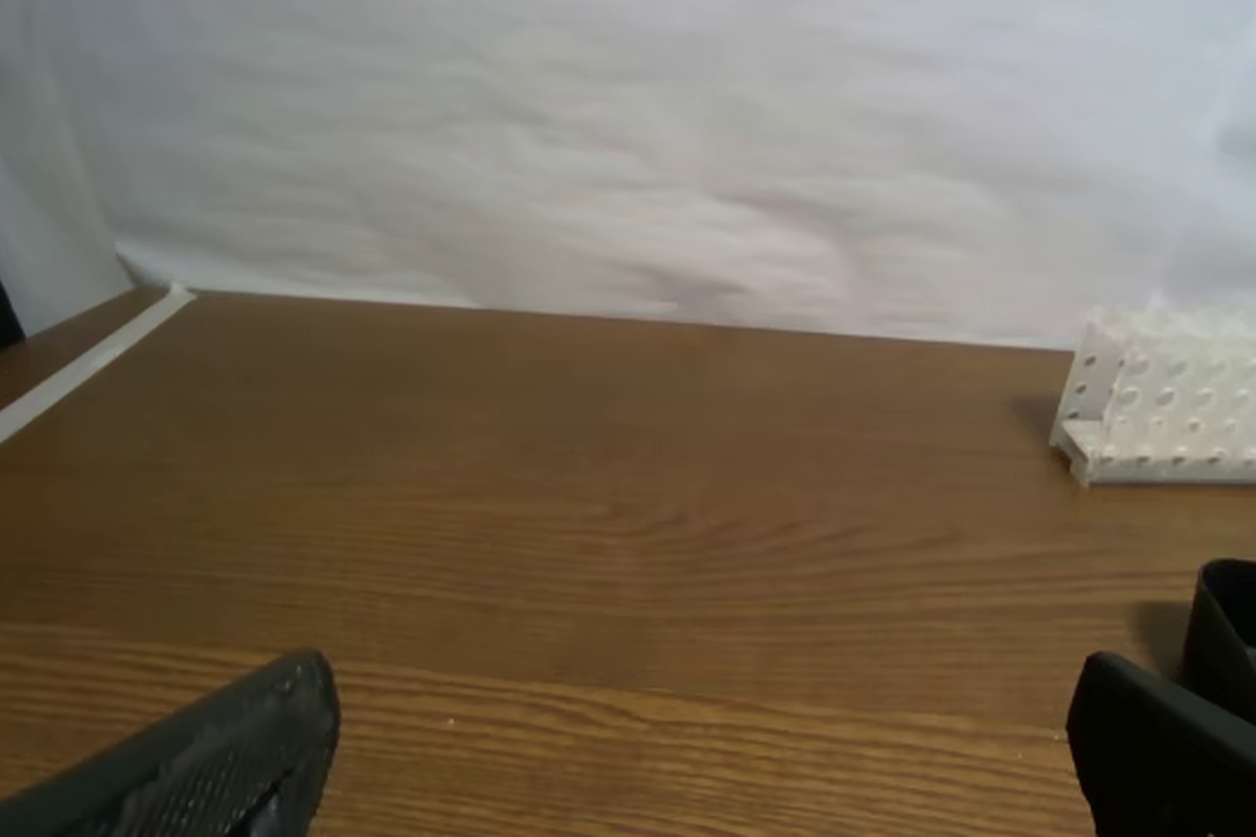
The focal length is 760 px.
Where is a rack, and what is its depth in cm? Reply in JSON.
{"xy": [1233, 401], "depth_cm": 42.2}
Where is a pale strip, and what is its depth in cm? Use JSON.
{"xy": [75, 373], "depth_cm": 53.3}
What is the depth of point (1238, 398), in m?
0.42
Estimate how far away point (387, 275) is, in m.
0.65
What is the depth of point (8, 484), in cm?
41.7
